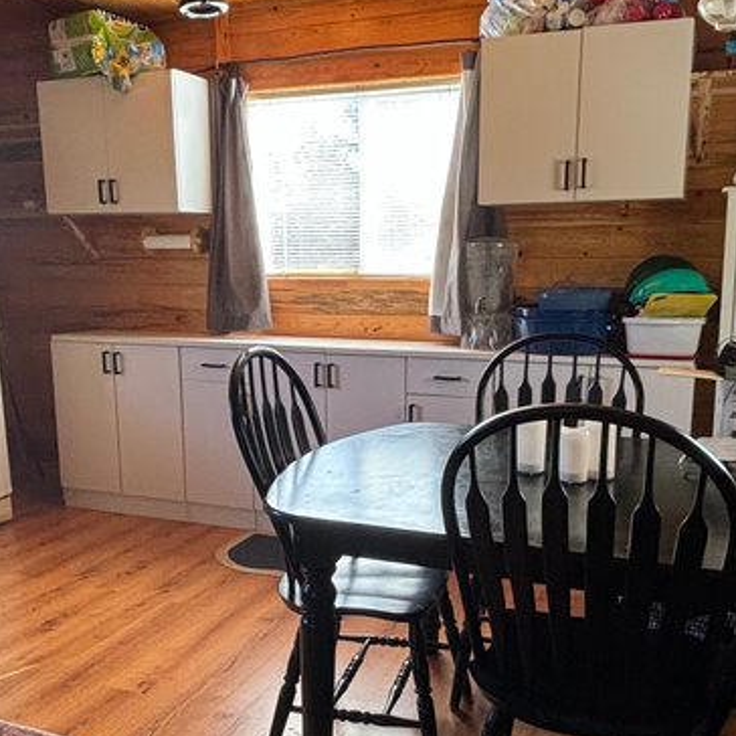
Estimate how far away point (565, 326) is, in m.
3.176
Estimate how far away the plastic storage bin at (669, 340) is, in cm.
306.4
